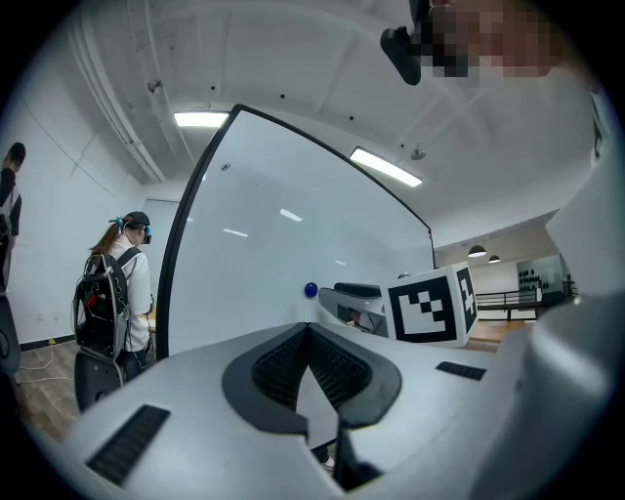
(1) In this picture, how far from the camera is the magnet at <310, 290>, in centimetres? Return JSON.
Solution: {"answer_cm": 28.1}
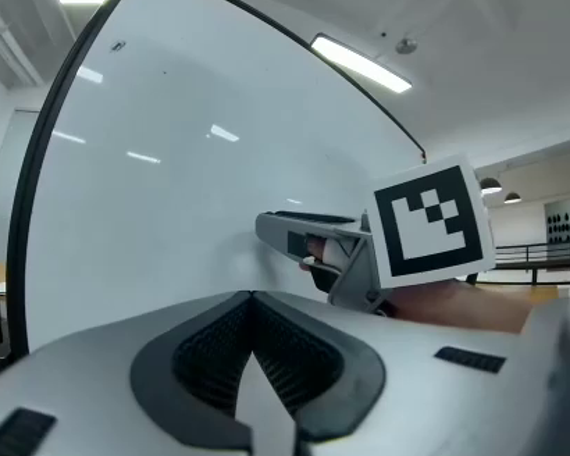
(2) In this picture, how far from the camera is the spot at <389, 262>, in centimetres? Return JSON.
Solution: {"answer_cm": 11.9}
